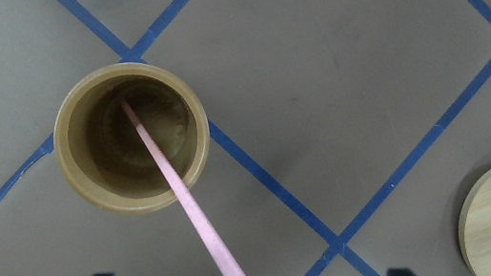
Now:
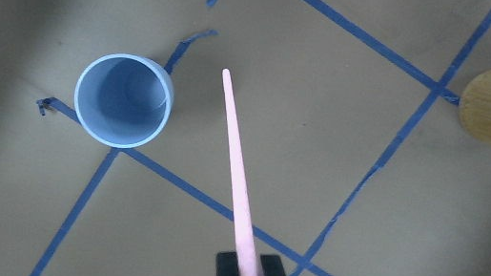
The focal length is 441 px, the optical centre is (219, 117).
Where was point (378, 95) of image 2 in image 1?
[50, 53]
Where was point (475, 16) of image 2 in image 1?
out of view
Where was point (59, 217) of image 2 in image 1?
out of view
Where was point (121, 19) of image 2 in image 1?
out of view
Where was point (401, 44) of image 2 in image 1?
out of view
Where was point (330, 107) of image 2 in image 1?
out of view
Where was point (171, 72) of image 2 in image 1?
out of view
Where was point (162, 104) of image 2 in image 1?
out of view
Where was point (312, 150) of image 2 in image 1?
out of view
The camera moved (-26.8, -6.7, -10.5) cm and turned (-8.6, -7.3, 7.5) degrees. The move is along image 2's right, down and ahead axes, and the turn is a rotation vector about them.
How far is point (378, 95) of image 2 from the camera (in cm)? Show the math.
Same point in image 1: (50, 53)
Lens distortion: small
Corrected for the turn = (50, 53) rotated by (8.6, 7.3, -7.5) degrees = (97, 7)
Parallax in x = 97 - 378 = -281 px
Pixels from centre = 97 - 219 = -122 px
Depth = (focal length × move right - pixels from centre × move ahead) / parallax = (441 × (-26.8) - (-122) × (-10.5)) / (-281) = (-11818.8 - 1281) / (-281) = -13099.8 / (-281) = 46.6 cm
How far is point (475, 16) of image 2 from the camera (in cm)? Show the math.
Same point in image 1: out of view, so can't triangulate
Depth ≈ 45.0 cm
